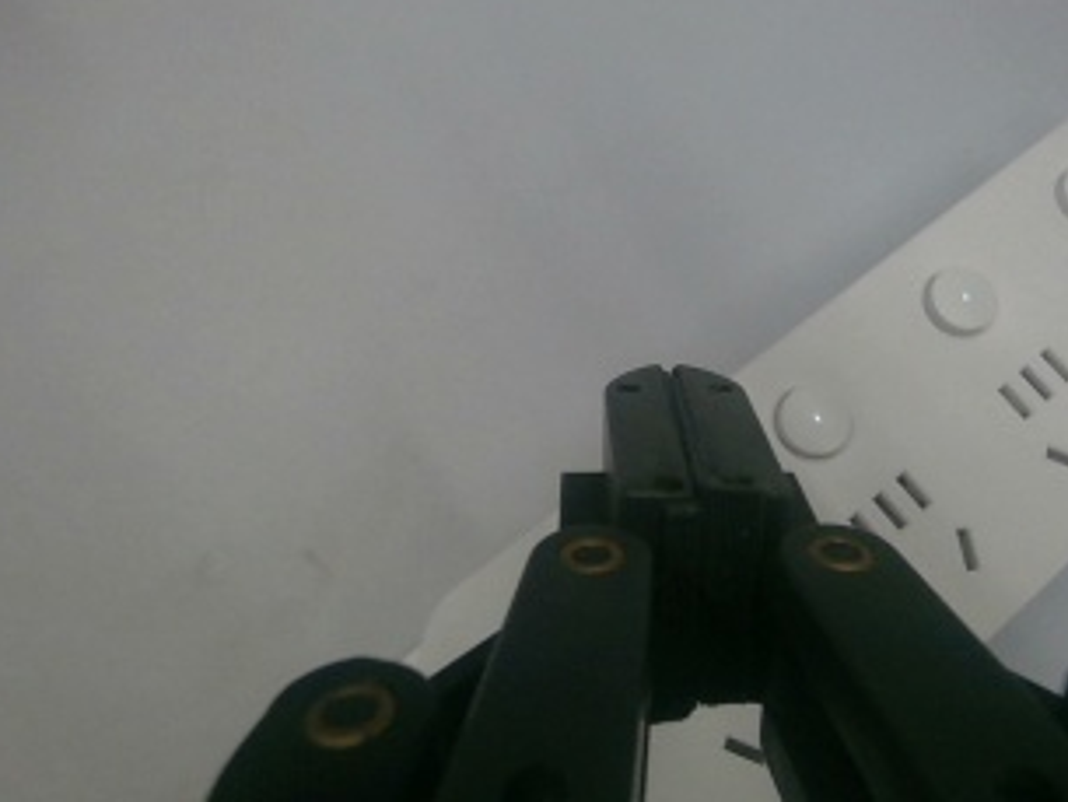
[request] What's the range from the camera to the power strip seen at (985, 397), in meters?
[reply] Around 0.152 m
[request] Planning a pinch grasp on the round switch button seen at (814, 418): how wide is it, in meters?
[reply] Around 0.015 m
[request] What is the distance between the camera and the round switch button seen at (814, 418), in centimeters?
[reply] Around 14.8 cm
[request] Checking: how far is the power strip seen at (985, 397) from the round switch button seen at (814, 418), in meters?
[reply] Around 0.036 m
